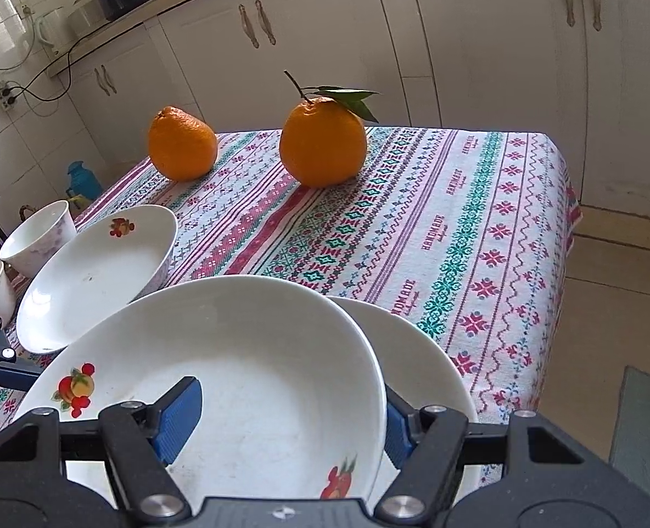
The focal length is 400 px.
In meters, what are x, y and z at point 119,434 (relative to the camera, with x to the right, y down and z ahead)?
(-0.042, 0.035, 0.072)

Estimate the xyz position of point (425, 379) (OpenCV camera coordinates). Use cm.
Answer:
(4.4, 4.9, 16.7)

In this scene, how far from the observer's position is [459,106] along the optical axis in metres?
0.933

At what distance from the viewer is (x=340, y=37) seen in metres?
0.943

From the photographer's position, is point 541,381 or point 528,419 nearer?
point 528,419

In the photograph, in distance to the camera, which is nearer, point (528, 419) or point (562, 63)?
point (528, 419)

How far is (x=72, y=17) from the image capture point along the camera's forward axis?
4.327 ft

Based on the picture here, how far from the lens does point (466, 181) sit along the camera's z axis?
0.337 m

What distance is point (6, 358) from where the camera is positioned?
0.171 metres

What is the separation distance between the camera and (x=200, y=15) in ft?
3.428

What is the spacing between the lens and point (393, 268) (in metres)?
0.278

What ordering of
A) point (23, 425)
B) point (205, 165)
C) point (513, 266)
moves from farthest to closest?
point (205, 165) → point (513, 266) → point (23, 425)

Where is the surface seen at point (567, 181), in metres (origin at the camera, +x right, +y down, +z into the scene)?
(0.247, -0.086, 0.358)

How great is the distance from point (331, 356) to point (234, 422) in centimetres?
5.1

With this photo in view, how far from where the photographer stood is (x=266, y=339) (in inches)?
6.68

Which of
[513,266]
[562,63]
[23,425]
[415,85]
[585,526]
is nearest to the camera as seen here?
[585,526]

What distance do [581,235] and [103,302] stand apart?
3.691 ft

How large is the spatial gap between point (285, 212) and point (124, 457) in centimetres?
30.8

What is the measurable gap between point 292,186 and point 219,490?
0.308 metres

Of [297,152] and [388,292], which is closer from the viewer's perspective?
[388,292]

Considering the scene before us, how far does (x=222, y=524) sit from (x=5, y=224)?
200.4 centimetres

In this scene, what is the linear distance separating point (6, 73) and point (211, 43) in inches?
43.51

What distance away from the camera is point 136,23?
112.2cm
